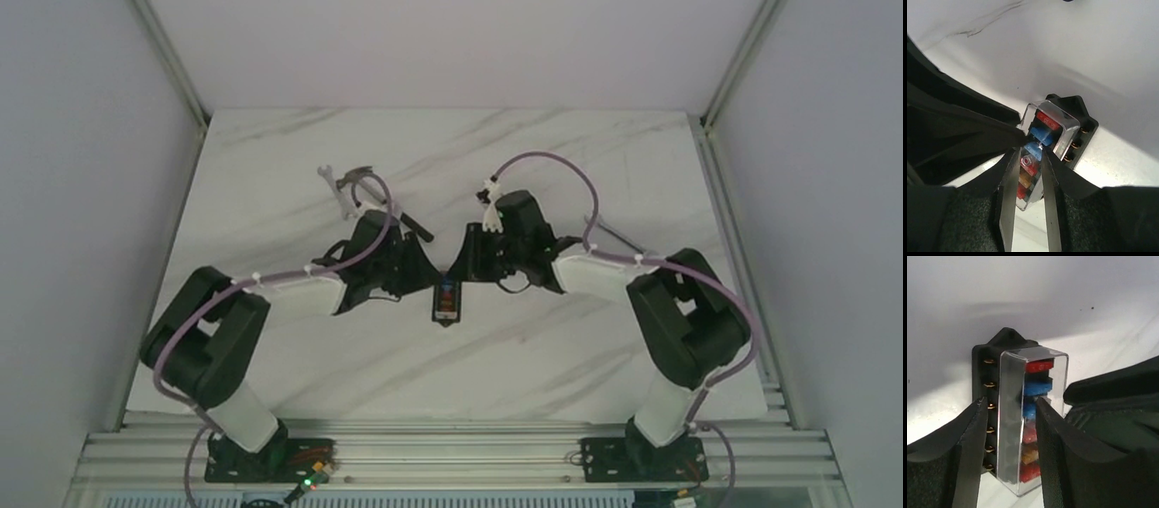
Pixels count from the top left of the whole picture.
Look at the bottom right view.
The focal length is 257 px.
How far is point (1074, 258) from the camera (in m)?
0.20
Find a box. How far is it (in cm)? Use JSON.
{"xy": [1017, 421], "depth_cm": 15.8}
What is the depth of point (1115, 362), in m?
0.28
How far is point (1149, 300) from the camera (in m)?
0.29
